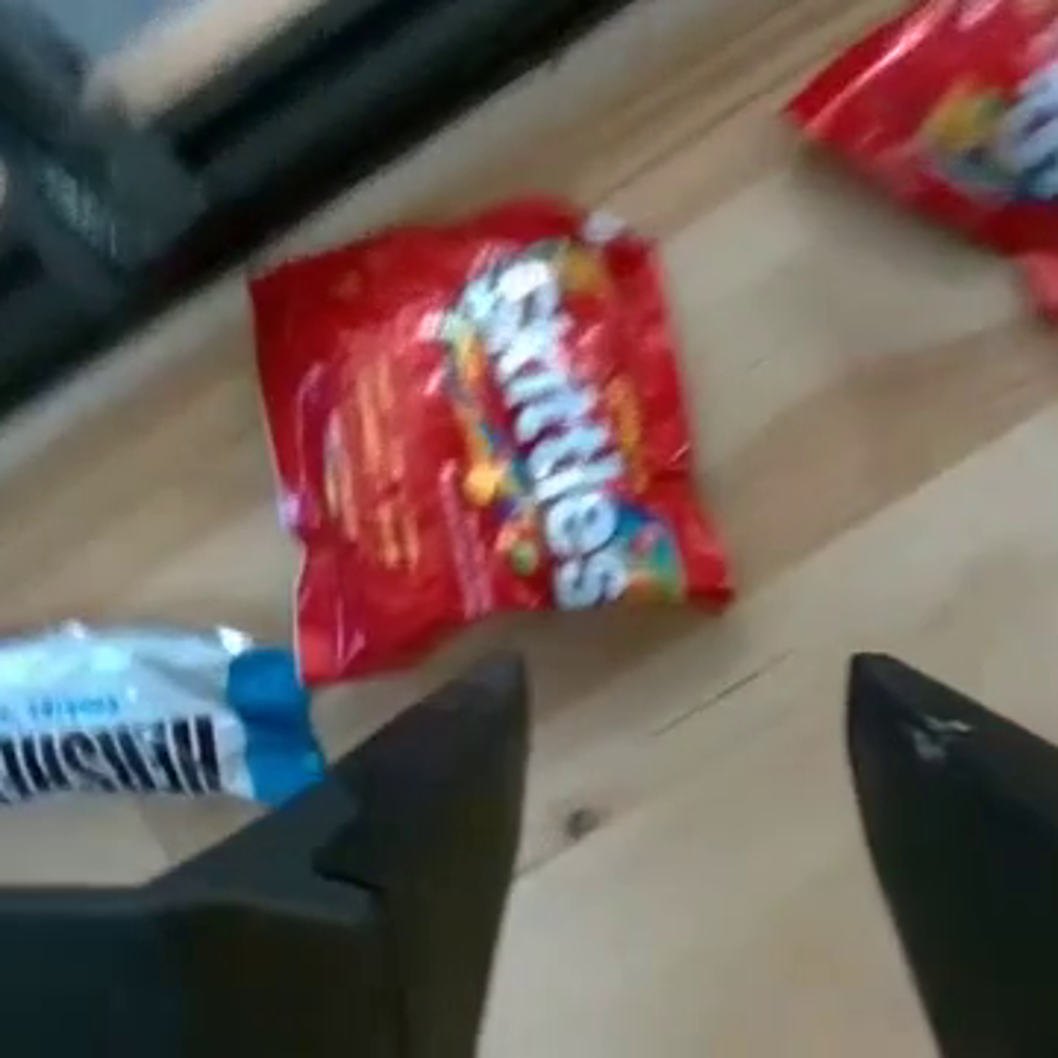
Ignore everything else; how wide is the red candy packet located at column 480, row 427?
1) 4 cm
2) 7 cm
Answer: 2) 7 cm
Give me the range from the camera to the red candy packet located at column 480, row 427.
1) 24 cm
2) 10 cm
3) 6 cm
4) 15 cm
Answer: 4) 15 cm
